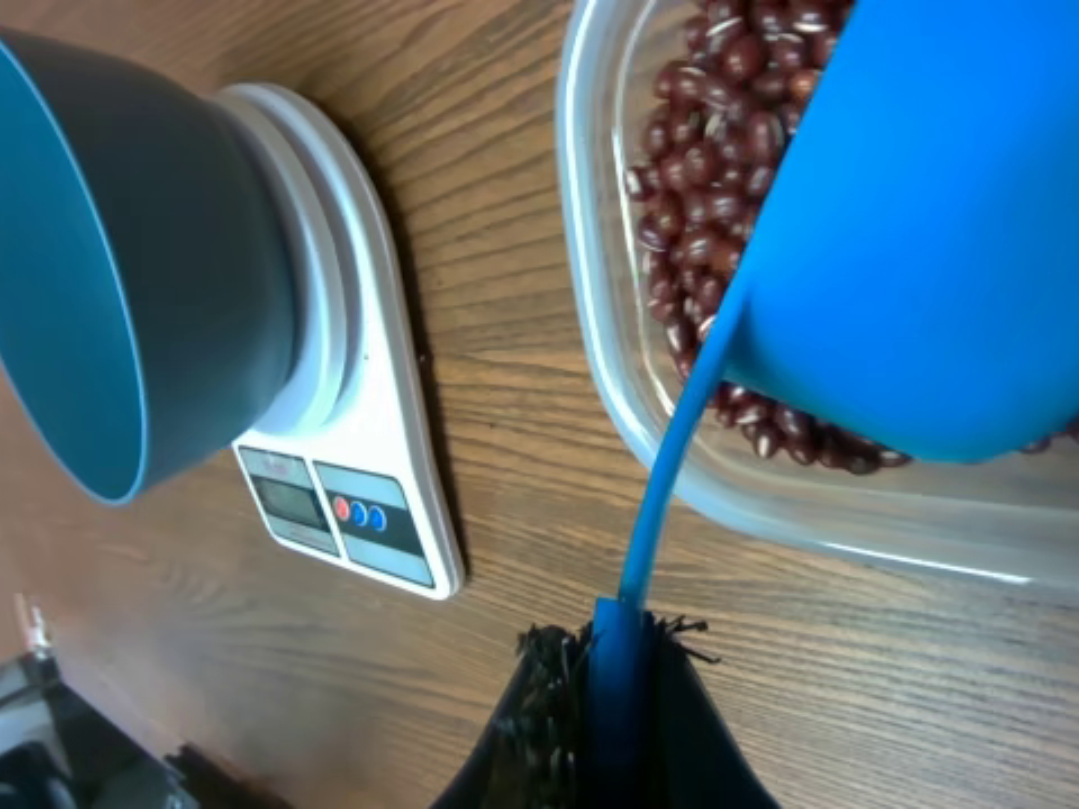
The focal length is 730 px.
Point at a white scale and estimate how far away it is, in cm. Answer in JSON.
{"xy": [336, 457], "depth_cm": 31.9}
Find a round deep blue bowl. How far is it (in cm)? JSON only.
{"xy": [111, 221], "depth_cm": 20.0}
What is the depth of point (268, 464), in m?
0.36
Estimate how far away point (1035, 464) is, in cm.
12.1
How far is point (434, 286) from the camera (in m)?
0.28
